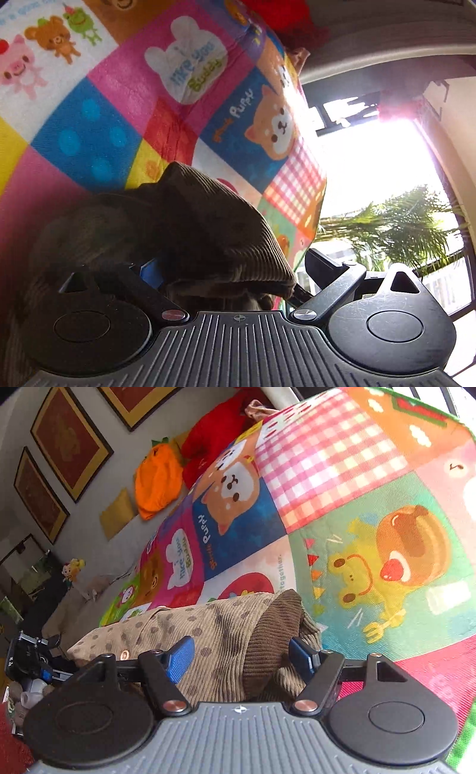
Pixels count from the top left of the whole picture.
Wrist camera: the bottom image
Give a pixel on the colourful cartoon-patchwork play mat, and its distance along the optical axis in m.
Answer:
[372,536], 0.203 m

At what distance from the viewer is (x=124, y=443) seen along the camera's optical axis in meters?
1.06

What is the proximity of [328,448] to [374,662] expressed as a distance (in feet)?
0.93

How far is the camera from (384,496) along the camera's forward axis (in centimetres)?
19.6

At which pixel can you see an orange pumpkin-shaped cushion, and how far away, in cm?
(158, 482), 103.7 cm

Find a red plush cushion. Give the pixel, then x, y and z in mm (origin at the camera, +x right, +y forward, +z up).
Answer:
(217, 440), at (-94, 698, 556)

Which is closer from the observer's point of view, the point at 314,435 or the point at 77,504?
the point at 314,435

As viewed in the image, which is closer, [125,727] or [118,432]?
[125,727]

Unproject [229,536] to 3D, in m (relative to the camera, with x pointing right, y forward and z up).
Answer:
(-0.022, 0.377, 0.090)

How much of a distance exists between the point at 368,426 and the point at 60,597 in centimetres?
267.1

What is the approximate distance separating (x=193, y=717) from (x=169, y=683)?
20mm

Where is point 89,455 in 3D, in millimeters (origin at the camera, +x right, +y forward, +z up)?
(-1129, 1122, 986)

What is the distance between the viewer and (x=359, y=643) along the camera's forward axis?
0.554 ft

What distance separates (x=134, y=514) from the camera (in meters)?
1.33

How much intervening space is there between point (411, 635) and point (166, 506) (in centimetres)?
118.0

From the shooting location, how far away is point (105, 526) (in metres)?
1.45

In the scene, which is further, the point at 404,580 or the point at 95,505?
the point at 95,505

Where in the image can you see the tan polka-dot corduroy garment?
(208, 625)

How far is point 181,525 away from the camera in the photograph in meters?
0.51

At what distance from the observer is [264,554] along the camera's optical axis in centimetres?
32.1

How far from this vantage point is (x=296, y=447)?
0.27 metres
